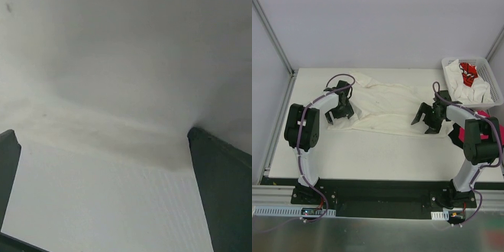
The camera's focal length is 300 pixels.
<question>Would the tool's pointing direction hit within 10 mm of the hem near [122, 139]? Answer in JSON.</question>
<answer>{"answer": false}</answer>
<question>How much distance separates the camera from the hem near [122, 139], in millimeters? Answer in JSON.</question>
<answer>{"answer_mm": 177}</answer>
